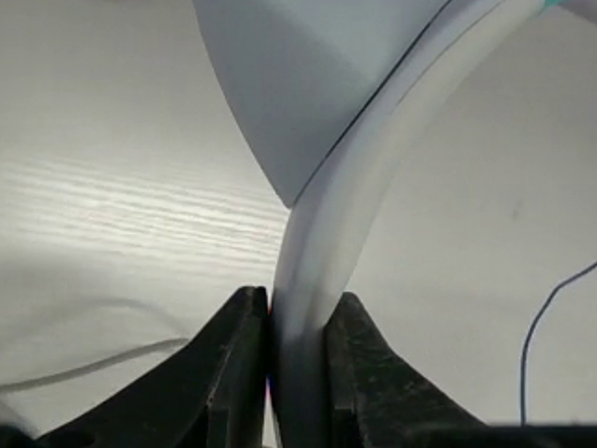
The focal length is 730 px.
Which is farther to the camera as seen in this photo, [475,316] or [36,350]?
[475,316]

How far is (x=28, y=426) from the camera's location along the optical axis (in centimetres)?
36.5

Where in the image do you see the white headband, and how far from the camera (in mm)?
(374, 123), 122 mm

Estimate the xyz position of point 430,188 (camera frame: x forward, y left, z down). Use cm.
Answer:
(51.6, -9.4, -2.5)

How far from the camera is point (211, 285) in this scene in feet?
1.39

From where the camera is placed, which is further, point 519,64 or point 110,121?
point 519,64

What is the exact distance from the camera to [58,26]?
1.288ft

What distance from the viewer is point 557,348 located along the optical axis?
0.57 m

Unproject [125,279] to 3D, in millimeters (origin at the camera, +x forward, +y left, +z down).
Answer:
(397, 93, 30)

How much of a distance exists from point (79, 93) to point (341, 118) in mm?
301

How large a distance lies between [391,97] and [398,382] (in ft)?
0.17

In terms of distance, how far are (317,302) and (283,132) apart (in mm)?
33

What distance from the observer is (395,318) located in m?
0.49

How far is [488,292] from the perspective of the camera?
535 millimetres

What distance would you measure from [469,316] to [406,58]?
42.4 centimetres

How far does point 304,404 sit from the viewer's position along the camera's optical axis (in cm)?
12.3

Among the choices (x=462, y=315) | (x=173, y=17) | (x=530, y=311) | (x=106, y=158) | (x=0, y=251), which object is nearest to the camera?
(x=0, y=251)

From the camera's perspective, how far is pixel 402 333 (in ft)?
1.61
